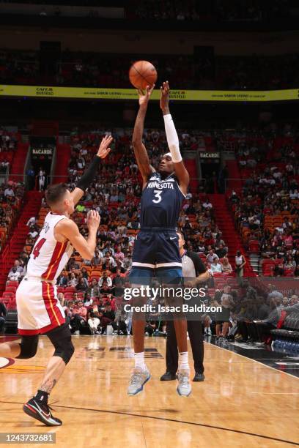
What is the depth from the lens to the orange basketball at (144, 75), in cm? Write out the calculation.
Edge pixels: (141, 60), (141, 90)
True span parallel to the image plane ≈ 30.5 cm
Apparent span = 90 - 60 = 30 px
Focal length ≈ 590 px
Depth = focal length × true span / apparent span = 590 × 30.5 / 30 = 599.8 cm
